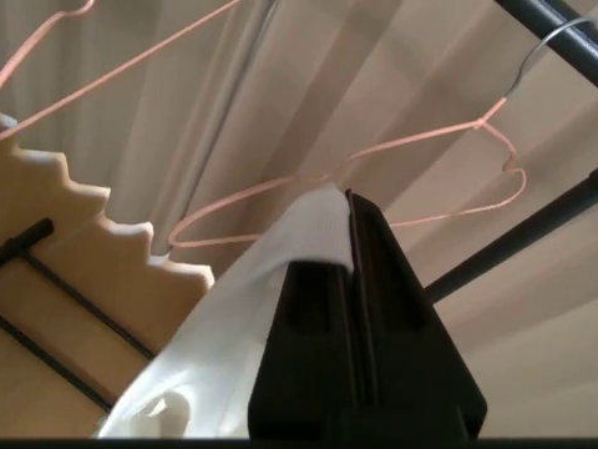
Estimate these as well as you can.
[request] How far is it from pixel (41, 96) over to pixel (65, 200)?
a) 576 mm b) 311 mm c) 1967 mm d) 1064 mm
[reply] b
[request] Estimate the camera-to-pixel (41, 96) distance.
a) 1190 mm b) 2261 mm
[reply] a
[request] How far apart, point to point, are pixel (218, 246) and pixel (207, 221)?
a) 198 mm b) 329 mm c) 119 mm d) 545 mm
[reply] c
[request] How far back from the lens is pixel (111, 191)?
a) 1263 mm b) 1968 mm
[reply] a
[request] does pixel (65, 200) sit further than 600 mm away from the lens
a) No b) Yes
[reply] b
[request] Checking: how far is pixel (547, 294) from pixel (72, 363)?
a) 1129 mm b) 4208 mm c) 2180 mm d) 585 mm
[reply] a
